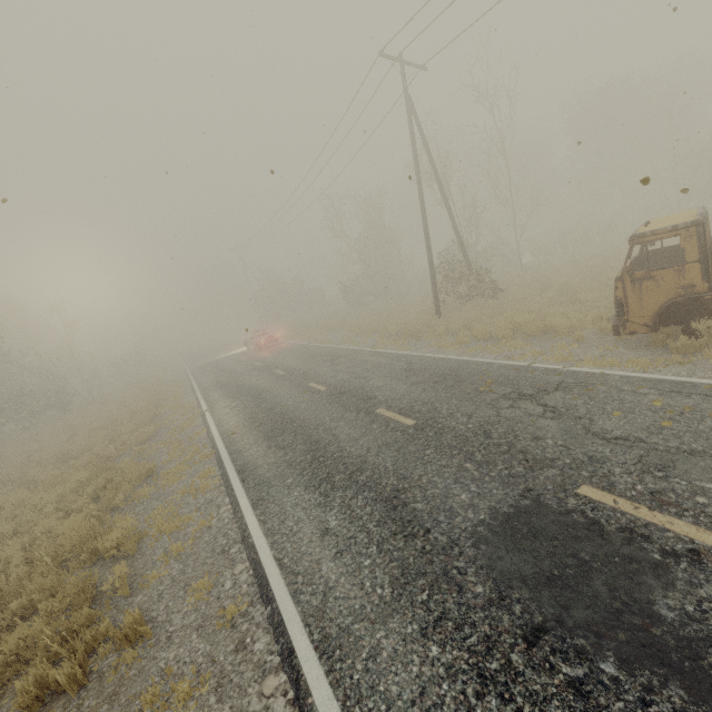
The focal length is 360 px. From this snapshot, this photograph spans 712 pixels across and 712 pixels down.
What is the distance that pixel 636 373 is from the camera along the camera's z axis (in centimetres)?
693

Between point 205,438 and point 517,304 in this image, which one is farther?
point 517,304

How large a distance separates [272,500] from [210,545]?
1230 mm

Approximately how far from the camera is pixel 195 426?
1370cm

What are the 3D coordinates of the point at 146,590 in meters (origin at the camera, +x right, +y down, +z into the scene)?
(-3.34, 3.73, 5.66)

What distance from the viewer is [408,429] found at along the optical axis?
7367 millimetres

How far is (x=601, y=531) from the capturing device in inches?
150

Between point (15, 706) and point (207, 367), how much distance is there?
2475 centimetres

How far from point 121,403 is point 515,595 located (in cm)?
2595

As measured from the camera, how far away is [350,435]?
8.01m

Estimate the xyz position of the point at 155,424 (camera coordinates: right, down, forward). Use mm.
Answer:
(-8496, 2895, 15062)

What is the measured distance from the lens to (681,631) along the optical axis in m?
2.79

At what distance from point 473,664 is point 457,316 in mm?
15360

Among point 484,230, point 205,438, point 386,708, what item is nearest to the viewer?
point 386,708

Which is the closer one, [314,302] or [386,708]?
[386,708]

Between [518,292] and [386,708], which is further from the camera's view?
[518,292]

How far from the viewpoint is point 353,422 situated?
866 centimetres

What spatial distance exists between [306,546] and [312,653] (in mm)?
1542

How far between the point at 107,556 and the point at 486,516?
707 cm

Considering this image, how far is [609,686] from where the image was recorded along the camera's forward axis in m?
2.64

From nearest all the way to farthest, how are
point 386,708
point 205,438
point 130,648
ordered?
point 386,708 → point 130,648 → point 205,438
